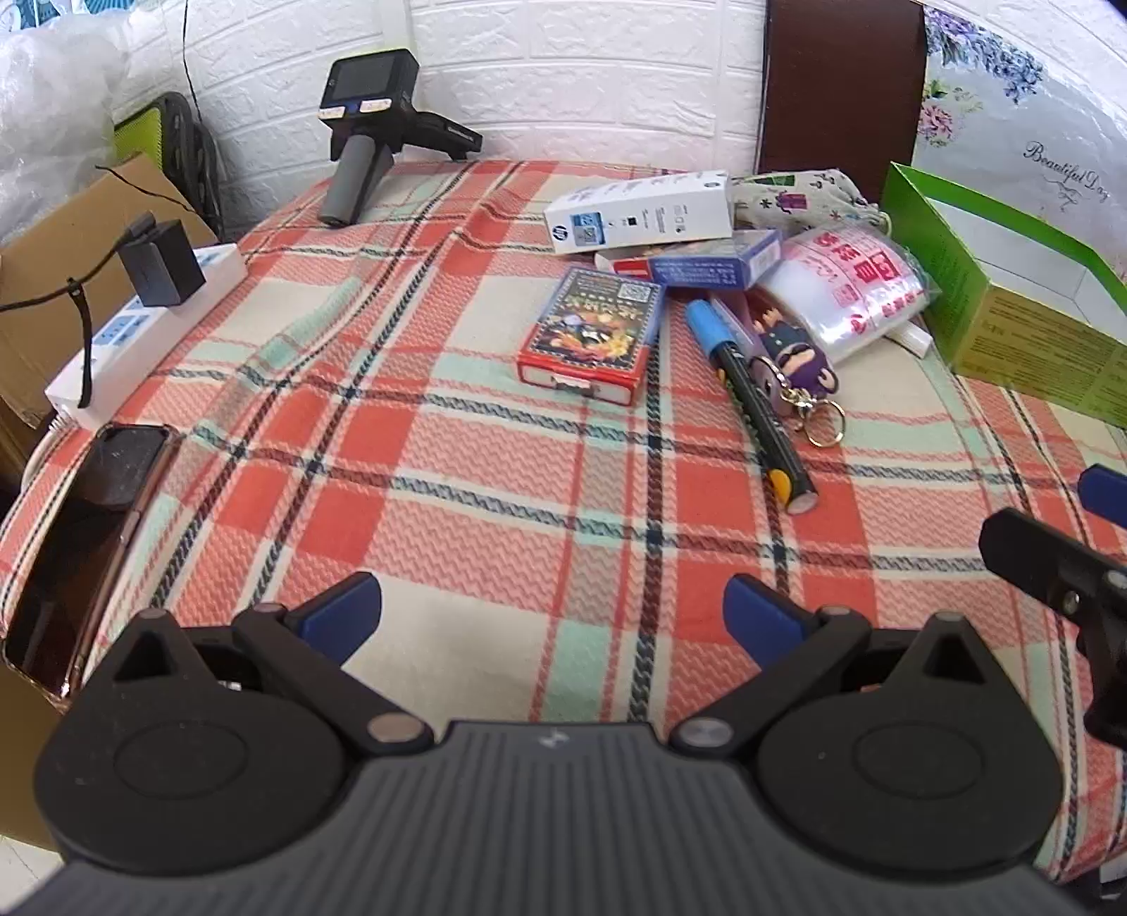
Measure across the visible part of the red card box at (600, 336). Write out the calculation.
True size: about 5.7 cm
Edges: (537, 320), (650, 349)
Size in pixels = sqrt((650 - 537)^2 + (349 - 320)^2) = 117 px
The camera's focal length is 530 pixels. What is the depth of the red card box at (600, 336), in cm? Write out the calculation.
Distance = focal length * true size / size in pixels = 530 * 5.7 / 117 = 25.8 cm
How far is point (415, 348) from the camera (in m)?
0.268
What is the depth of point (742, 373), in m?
0.230
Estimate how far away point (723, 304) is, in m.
0.266
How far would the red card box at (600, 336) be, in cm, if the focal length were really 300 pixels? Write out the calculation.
Distance = focal length * true size / size in pixels = 300 * 5.7 / 117 = 14.6 cm
